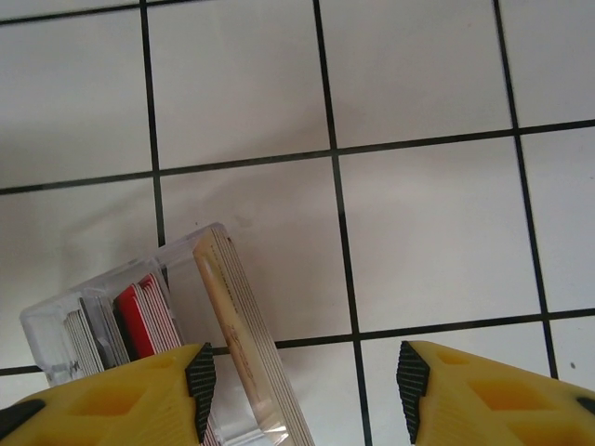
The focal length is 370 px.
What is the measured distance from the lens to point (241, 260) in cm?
20.0

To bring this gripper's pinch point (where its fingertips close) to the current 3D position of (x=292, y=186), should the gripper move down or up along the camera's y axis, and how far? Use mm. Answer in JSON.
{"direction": "up", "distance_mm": 57}

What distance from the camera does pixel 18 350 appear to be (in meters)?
0.201

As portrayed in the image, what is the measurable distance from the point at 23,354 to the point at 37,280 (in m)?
0.041

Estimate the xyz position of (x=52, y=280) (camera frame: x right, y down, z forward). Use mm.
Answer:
(-136, 30, 203)

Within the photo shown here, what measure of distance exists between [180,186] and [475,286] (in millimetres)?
169

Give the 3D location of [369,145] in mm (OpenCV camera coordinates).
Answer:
(40, -45, 202)

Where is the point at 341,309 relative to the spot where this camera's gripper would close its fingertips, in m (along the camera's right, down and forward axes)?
(0.022, 0.010, 0.103)

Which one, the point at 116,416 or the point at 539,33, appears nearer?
the point at 116,416

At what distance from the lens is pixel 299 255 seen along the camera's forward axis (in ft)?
0.653

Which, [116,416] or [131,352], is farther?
[131,352]

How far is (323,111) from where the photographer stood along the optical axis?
20.4cm

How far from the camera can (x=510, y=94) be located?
0.662 ft

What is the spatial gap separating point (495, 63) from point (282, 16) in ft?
0.403

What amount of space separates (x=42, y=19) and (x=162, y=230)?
0.145m

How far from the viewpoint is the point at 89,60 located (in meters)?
0.211

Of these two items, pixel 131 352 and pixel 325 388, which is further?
pixel 325 388

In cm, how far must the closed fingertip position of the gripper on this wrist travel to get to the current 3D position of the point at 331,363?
11.0

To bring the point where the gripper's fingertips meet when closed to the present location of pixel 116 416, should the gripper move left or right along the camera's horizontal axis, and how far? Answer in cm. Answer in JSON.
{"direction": "left", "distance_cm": 3.2}

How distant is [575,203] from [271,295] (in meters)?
0.171

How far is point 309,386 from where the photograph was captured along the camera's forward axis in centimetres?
19.4

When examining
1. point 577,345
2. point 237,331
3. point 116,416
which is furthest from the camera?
point 577,345

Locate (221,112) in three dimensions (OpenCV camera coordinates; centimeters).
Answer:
(-4.2, -6.4, 20.6)

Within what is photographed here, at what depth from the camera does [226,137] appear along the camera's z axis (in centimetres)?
20.5

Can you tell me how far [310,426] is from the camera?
19.2 cm

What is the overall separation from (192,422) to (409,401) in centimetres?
5.0

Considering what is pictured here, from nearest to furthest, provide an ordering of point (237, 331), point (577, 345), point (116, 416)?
point (116, 416)
point (237, 331)
point (577, 345)
